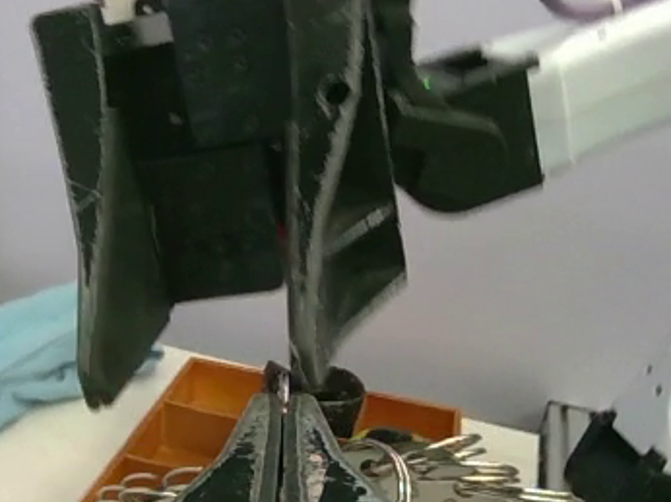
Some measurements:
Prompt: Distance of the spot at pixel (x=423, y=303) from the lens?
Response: ~0.812 m

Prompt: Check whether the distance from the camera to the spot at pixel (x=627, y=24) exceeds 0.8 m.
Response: no

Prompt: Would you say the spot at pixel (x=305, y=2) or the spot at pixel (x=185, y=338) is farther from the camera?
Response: the spot at pixel (x=185, y=338)

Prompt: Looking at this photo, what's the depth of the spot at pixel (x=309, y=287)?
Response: ~0.184 m

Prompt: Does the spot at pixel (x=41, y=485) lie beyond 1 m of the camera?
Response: no

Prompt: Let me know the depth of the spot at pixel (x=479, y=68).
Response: ~0.333 m

